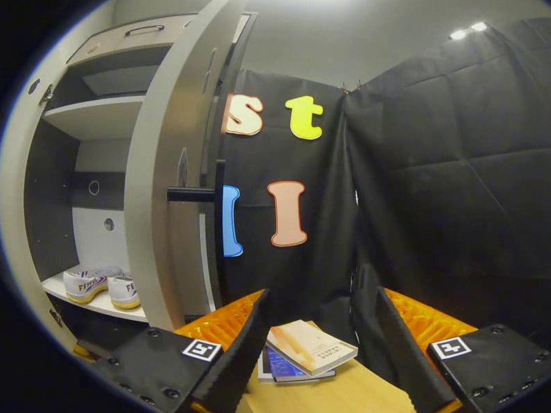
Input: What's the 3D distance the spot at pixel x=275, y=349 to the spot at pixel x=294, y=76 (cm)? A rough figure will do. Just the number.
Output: 136
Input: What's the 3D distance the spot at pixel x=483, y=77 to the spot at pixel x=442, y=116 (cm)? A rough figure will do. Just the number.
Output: 23
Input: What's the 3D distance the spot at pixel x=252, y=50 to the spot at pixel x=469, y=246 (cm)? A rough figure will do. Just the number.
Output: 138
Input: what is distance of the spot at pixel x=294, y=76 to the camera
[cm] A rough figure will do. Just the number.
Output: 99
